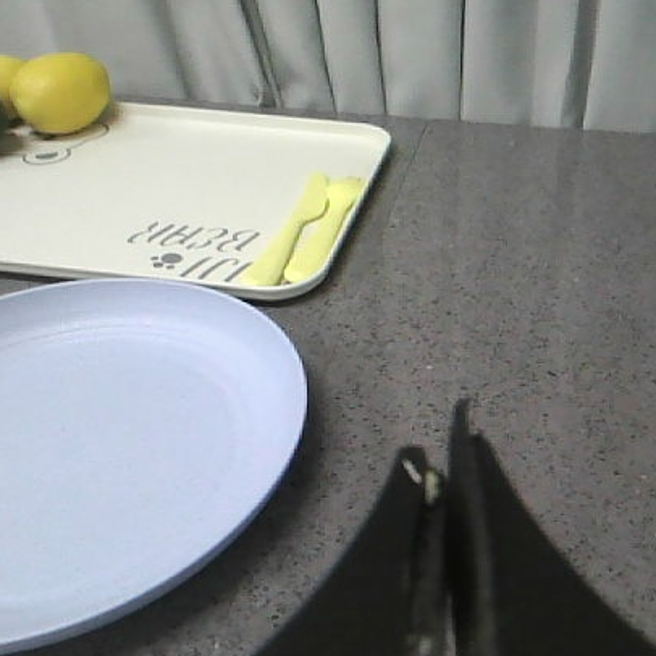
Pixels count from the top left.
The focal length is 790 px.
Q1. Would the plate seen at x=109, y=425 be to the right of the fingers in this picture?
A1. No

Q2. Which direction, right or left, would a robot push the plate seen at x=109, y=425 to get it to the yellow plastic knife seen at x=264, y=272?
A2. Right

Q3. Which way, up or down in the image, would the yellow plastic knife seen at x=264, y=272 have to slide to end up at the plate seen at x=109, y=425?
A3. Down

